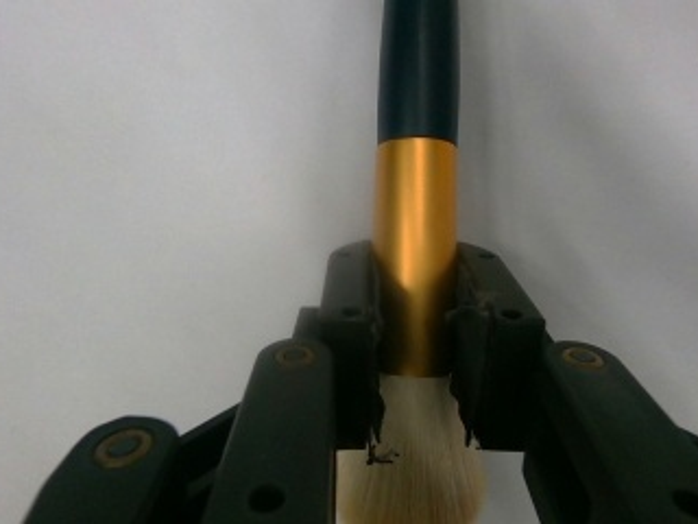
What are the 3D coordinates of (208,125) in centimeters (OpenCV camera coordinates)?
(-3.6, -3.5, 12.3)

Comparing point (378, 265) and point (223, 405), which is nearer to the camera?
point (378, 265)

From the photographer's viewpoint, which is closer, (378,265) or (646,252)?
(378,265)

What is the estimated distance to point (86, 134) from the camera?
125 mm

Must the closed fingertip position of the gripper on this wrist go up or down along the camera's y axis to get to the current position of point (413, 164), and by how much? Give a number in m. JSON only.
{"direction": "up", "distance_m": 0.026}

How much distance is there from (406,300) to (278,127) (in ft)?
0.203

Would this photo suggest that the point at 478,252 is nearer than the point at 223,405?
Yes

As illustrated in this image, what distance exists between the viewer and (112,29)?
122mm

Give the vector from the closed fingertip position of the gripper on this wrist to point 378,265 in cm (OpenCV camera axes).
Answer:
(-0.6, -0.8, -1.9)

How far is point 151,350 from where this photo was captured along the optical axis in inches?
5.16

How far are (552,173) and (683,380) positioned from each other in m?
0.068

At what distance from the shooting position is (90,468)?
0.056 meters

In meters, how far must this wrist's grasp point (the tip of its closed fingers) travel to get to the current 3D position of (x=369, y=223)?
0.023

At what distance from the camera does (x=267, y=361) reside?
0.238 ft

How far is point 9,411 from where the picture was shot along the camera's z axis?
0.443 ft

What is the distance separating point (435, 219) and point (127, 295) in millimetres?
88

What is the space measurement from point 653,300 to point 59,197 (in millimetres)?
161

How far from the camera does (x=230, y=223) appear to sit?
126 mm

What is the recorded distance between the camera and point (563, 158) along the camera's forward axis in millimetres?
121

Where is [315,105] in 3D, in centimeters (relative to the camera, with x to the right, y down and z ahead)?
(-0.9, -4.0, 12.2)

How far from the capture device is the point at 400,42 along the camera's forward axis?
0.086m

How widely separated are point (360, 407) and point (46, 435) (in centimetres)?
10.8

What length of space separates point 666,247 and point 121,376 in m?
0.152

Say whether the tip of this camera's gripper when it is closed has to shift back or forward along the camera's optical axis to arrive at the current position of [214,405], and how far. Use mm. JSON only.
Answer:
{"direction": "forward", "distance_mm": 20}

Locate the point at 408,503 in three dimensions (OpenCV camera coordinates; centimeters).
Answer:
(1.0, 4.1, 8.0)
